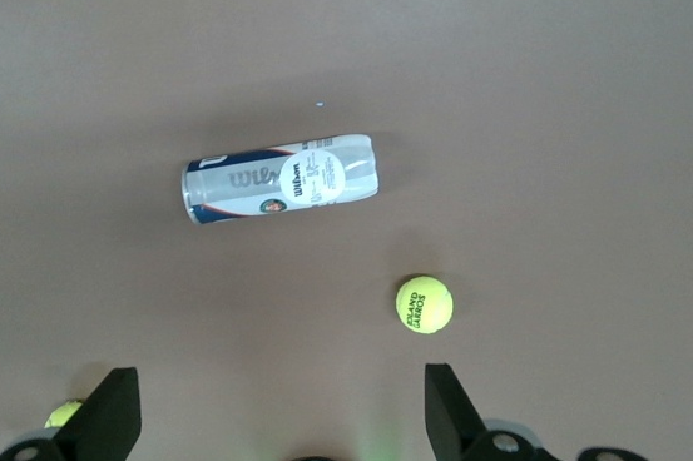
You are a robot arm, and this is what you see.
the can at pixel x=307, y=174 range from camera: 51.8 centimetres.
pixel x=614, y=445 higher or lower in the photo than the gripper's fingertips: Lower.
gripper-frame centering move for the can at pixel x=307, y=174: Right 0.6 centimetres, then up 4.1 centimetres.
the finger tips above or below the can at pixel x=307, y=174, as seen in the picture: Below.
